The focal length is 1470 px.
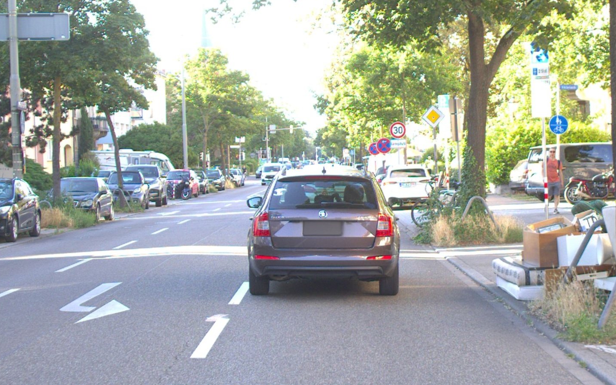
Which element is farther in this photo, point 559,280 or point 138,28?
point 138,28

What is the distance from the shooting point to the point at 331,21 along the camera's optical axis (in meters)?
79.0

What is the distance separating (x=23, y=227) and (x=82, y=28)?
670 cm

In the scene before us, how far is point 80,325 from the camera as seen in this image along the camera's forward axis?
1412 cm

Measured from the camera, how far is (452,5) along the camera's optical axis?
2837 cm

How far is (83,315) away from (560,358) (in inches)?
215

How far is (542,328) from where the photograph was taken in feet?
45.2

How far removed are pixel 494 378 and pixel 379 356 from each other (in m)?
1.46

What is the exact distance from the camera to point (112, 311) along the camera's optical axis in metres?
15.3

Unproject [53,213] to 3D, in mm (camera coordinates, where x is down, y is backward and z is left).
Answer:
(588, -40869, 7056)

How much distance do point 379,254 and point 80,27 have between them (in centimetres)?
2347

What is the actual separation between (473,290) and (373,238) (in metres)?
2.65

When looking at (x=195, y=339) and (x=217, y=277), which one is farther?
(x=217, y=277)

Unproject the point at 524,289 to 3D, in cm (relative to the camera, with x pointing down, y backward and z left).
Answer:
(107, -1626, -240)

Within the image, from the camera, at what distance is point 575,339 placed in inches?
491

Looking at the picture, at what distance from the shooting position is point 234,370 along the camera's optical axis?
1105 centimetres

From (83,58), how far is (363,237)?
88.4ft

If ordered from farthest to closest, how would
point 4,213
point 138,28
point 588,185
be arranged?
point 588,185 → point 138,28 → point 4,213

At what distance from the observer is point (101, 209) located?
4291 centimetres

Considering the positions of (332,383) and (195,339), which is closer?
(332,383)

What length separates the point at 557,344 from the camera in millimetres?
12653

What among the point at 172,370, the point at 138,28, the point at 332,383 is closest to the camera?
the point at 332,383

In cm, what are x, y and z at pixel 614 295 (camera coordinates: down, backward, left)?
(94, -1347, -282)
